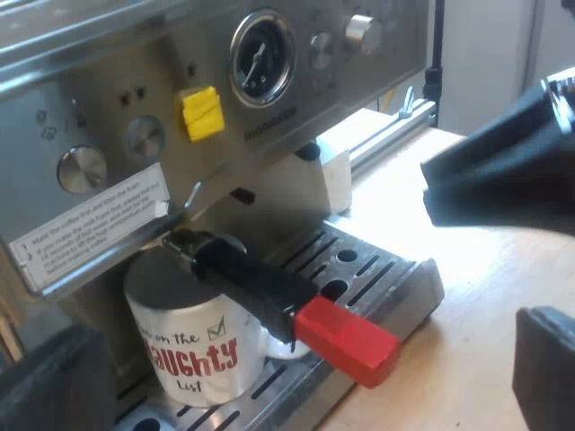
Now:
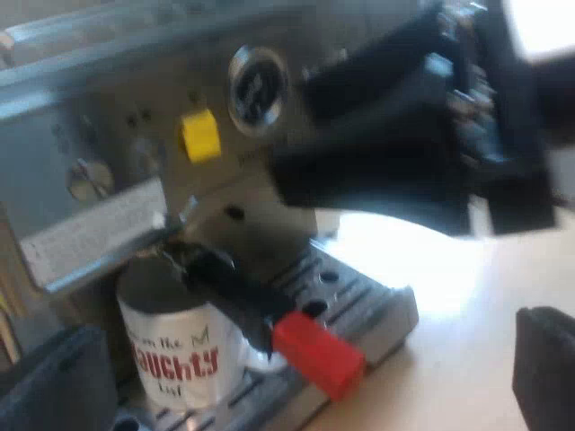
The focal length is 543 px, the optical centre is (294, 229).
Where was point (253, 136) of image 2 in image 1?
[258, 109]
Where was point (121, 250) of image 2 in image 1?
[124, 245]
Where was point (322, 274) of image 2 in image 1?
[340, 253]
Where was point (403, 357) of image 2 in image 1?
[430, 333]
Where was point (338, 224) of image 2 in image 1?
[350, 198]
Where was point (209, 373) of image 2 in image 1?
[229, 366]
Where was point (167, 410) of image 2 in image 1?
[188, 407]
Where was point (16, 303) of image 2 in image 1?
[12, 311]
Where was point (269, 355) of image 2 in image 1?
[291, 343]
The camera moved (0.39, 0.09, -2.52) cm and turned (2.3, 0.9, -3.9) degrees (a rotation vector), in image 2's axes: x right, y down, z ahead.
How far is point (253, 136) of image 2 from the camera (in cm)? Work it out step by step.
Match in image 1: (258, 109)
Lens distortion: small
Without the rotation = (258, 109) rotated by (-2.3, -0.9, 3.9) degrees = (257, 129)
Shift in y = 129 − 136 = -7 px, too small to triangulate
Depth ≈ 30.5 cm
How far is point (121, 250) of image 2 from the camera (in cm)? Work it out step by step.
Match in image 1: (124, 245)
Lens distortion: small
Without the rotation = (124, 245) rotated by (-2.3, -0.9, 3.9) degrees = (113, 255)
Shift in x = 113 − 121 = -8 px, too small to triangulate
Depth ≈ 26.7 cm
